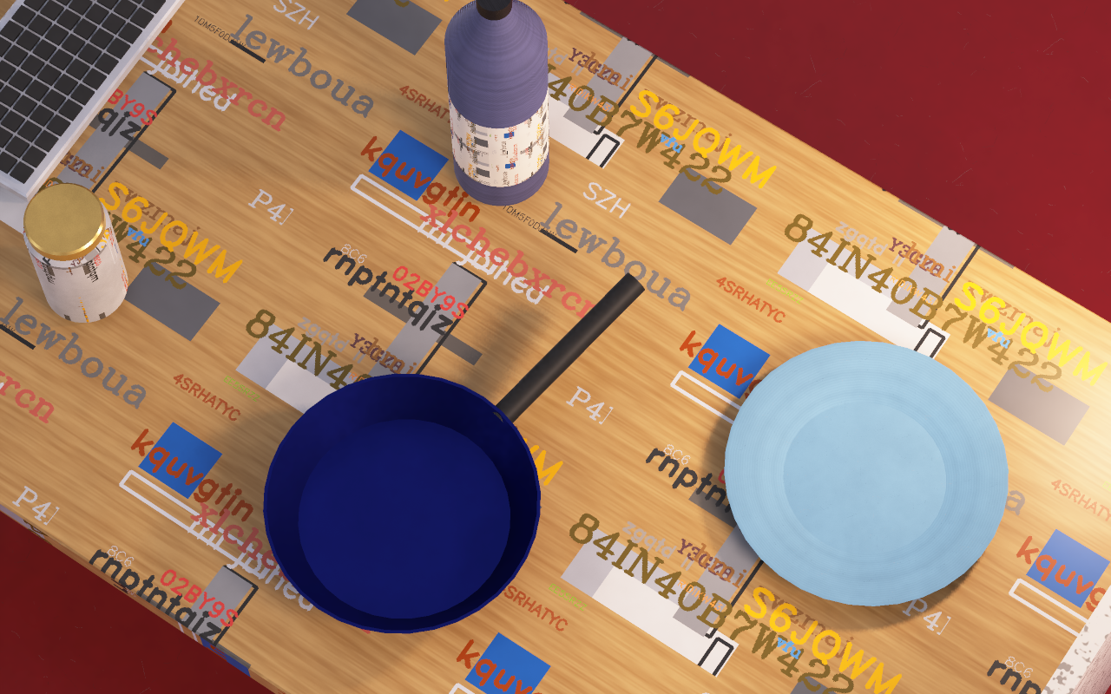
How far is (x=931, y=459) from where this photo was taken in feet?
9.186

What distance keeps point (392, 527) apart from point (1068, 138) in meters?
1.245

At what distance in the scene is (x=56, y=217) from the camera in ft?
8.993

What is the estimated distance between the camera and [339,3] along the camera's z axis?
298.9cm

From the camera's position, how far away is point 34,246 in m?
2.736

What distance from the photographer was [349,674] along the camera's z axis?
2.729m

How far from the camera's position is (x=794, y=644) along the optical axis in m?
2.737

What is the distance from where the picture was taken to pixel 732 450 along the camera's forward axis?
9.147ft

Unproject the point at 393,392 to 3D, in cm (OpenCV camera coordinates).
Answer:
(-14.3, 4.0, 279.9)

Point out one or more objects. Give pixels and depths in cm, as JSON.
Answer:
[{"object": "pan", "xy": [414, 491], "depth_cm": 279.0}, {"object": "bottle", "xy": [498, 100], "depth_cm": 271.3}]

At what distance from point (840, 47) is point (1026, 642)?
1179 millimetres

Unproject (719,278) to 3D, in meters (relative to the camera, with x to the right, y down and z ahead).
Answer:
(0.148, -0.062, 2.874)

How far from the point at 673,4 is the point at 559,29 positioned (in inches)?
31.94

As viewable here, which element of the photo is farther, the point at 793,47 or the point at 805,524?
the point at 793,47

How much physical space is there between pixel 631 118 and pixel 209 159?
1.282ft

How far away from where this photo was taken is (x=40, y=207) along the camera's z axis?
9.005ft

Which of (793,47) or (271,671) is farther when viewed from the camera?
(793,47)
